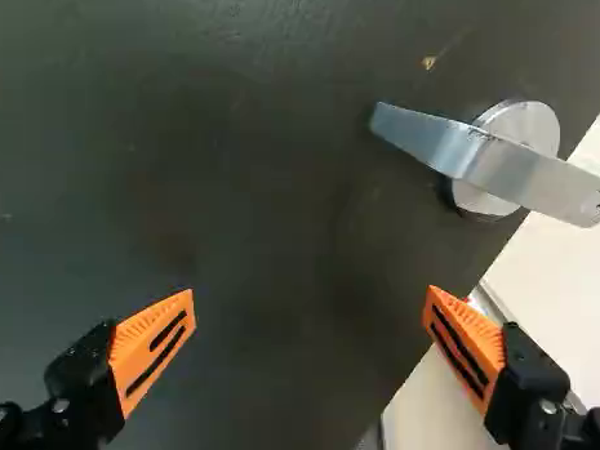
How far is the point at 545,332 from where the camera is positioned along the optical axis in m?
0.621

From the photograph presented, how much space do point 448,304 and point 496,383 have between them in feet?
0.150

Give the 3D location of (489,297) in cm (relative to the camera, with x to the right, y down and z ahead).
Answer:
(49.3, 18.7, 78.9)

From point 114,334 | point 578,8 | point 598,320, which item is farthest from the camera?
point 598,320

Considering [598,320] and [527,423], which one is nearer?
[527,423]

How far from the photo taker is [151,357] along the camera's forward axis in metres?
0.144

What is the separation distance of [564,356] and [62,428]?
75.3 cm

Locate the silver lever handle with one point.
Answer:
(498,168)

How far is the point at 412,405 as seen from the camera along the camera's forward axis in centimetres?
105.1

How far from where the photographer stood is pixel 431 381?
1010mm

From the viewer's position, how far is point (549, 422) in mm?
97

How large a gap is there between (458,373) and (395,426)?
3.845 feet

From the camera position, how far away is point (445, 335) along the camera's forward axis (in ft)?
0.523

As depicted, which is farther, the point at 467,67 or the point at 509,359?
the point at 467,67

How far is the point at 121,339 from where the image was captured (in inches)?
5.15

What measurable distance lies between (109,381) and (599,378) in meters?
0.704

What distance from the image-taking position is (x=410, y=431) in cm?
99.9

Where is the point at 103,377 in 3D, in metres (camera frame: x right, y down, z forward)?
(-0.071, 0.055, 0.112)
